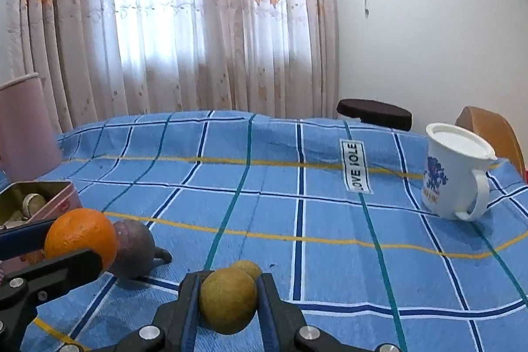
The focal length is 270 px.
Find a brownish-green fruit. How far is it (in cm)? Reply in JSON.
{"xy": [228, 290], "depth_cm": 10.6}
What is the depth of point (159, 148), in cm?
44.3
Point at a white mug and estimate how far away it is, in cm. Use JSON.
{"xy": [447, 182], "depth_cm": 22.8}
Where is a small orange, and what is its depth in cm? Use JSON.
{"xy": [81, 229], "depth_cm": 13.2}
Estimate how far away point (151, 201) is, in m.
0.323
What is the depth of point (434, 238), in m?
0.222
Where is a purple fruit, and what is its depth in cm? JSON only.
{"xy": [136, 257], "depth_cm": 19.7}
